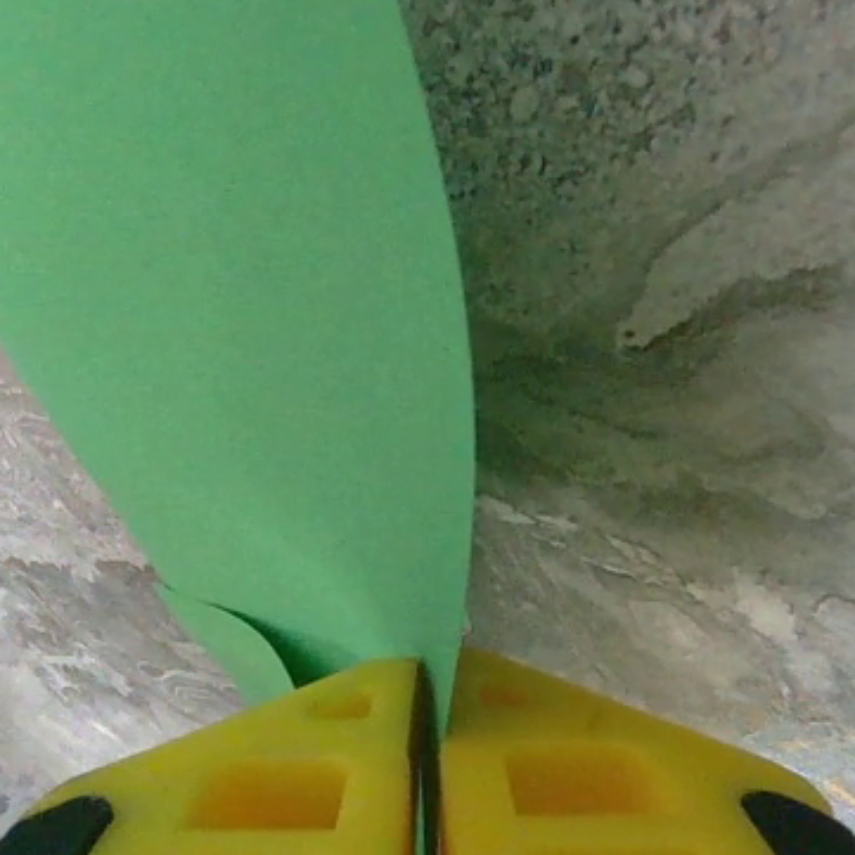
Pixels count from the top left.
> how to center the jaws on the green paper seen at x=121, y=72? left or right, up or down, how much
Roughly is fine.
left 30 millimeters and up 58 millimeters
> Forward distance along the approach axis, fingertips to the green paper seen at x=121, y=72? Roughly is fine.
roughly 23 millimeters
